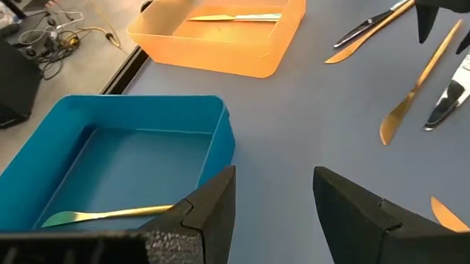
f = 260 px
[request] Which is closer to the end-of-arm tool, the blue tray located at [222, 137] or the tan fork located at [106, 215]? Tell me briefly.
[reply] That's the blue tray.
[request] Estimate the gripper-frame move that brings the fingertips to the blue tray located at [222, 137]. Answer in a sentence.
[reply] Shift 1.6 inches to the left, 1.7 inches down and 6.1 inches forward.
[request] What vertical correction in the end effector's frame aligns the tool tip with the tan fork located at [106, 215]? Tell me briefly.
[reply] Move 5.6 inches down.
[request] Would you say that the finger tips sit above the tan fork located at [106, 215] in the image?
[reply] Yes.
